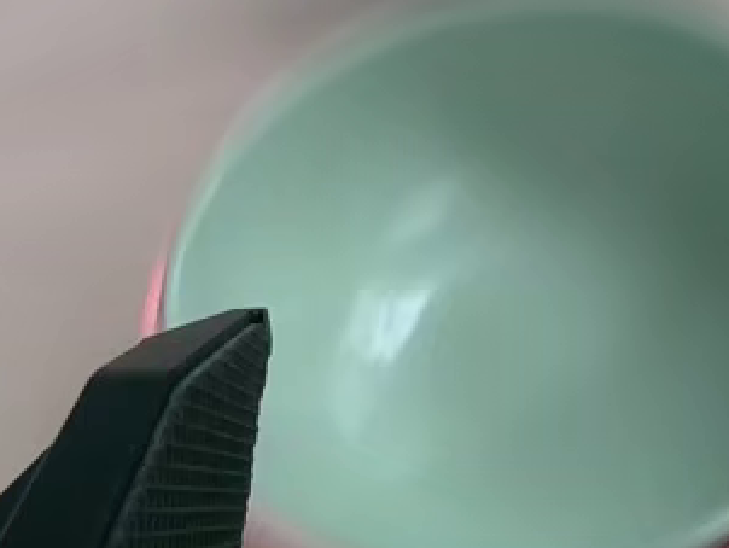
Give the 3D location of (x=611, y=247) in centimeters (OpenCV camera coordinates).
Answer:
(5.9, -0.6, 22.4)

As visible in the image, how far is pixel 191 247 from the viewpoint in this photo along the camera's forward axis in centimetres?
20.0

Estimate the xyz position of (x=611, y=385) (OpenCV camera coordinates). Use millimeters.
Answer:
(56, 25, 211)

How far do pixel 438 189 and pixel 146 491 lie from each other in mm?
174

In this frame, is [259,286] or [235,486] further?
[259,286]

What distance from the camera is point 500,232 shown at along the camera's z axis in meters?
0.235

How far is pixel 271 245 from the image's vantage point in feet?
0.715

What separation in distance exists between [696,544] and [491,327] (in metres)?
0.088

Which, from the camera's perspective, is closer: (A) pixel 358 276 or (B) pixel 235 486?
(B) pixel 235 486

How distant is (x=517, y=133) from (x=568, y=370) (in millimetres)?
58

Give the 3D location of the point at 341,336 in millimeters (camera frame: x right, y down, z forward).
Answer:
(-5, 15, 226)

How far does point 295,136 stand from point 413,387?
64mm

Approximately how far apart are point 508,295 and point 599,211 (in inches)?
1.19

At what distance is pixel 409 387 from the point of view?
0.224 m

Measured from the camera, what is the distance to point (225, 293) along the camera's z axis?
0.205m

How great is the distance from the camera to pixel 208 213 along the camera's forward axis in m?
0.206

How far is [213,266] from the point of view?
0.205m

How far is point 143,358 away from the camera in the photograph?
0.086 m

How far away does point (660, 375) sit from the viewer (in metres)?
0.206

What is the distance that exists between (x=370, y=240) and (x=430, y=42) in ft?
0.161
